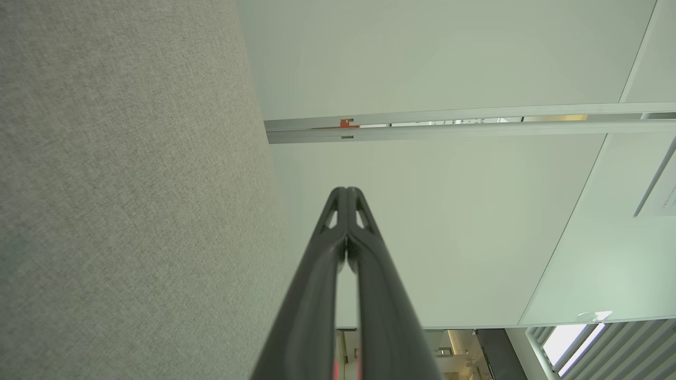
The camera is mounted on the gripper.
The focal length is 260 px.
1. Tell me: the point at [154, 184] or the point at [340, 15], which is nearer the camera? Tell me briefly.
The point at [154, 184] is nearer.
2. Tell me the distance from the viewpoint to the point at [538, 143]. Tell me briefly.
About 70.2 cm from the camera.
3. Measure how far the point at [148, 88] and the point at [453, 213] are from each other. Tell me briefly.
84.6 cm or so.
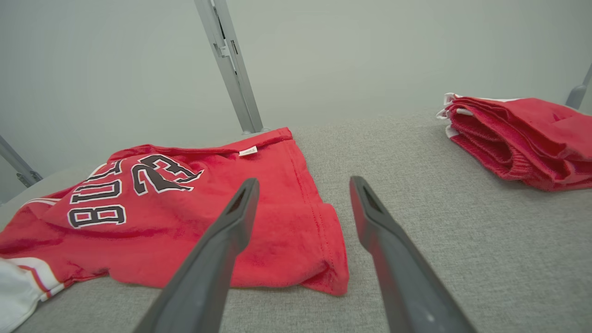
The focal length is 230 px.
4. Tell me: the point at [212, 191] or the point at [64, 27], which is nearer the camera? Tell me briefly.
The point at [212, 191] is nearer.
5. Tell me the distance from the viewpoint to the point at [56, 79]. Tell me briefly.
About 69.7 cm from the camera.
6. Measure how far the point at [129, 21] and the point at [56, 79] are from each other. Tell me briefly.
35.9 cm or so.
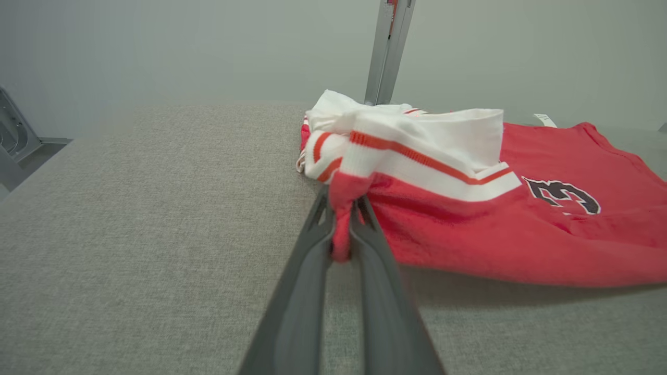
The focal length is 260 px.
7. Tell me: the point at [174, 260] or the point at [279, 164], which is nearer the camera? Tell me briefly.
The point at [174, 260] is nearer.
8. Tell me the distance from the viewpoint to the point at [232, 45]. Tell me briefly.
About 58.8 cm from the camera.
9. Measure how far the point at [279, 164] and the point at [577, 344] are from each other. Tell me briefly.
25.4 cm or so.
